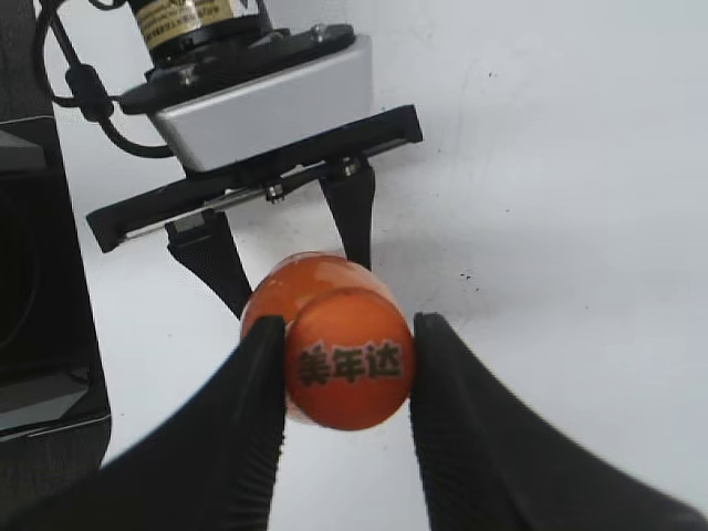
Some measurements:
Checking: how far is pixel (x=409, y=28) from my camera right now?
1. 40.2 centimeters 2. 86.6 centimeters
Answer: 1.
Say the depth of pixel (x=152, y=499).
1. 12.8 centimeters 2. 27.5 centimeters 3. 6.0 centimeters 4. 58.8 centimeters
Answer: 3.
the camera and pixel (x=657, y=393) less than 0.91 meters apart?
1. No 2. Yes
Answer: 2.
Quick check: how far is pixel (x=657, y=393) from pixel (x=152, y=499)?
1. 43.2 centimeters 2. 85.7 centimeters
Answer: 1.
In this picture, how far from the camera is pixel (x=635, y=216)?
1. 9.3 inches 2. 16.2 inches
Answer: 2.
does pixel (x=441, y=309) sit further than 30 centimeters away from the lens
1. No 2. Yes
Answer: 2.
